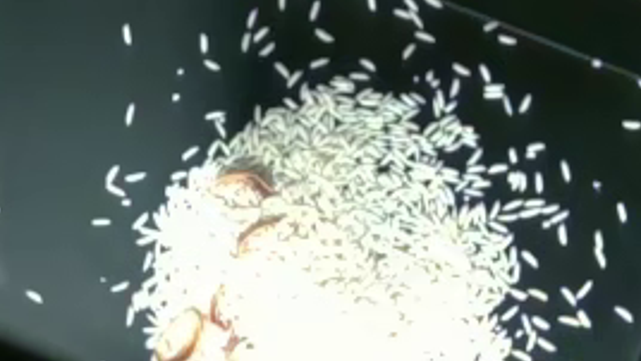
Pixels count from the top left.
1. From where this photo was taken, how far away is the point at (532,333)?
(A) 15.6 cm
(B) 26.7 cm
(B)
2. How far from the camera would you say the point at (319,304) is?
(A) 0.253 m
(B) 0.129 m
(A)
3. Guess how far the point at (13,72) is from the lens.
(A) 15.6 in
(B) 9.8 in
(B)
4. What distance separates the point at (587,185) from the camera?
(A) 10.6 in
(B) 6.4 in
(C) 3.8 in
(A)
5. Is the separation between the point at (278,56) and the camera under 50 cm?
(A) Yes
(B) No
(A)
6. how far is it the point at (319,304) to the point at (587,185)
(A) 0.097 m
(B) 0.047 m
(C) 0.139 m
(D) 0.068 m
(A)
